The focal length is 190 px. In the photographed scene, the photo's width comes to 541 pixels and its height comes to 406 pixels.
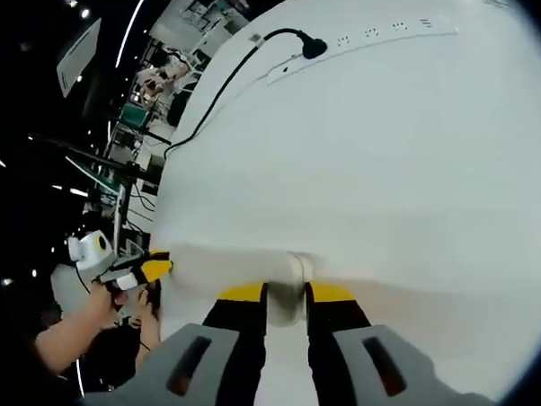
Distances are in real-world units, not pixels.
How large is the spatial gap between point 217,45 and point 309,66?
346.5 cm

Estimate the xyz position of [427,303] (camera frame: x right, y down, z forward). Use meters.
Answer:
(0.098, 0.066, 0.077)

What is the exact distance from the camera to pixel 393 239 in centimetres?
10.6

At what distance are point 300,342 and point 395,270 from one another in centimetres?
9.9

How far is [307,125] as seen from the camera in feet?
0.59

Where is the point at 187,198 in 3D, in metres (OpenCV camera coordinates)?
(-0.158, -0.009, 0.336)

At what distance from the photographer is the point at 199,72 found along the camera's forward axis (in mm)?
1763

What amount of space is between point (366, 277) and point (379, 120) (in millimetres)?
124

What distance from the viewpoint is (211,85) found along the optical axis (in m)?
0.46

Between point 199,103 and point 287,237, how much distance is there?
501 mm

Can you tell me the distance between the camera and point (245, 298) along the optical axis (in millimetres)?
90

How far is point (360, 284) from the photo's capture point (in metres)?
0.11

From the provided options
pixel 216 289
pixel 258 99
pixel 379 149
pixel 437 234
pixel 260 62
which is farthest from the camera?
pixel 260 62

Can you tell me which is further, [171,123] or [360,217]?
[171,123]

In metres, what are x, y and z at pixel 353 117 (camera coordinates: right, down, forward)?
(0.073, -0.077, 0.145)

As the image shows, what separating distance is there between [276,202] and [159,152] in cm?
204.7

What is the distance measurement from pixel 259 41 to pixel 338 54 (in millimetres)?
110

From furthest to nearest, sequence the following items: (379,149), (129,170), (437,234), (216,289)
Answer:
1. (129,170)
2. (216,289)
3. (379,149)
4. (437,234)

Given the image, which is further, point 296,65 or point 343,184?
point 296,65

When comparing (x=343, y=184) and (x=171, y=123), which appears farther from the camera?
(x=171, y=123)

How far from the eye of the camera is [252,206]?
0.673 feet

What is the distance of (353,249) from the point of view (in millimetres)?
124

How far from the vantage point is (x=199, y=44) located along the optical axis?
229.9 cm
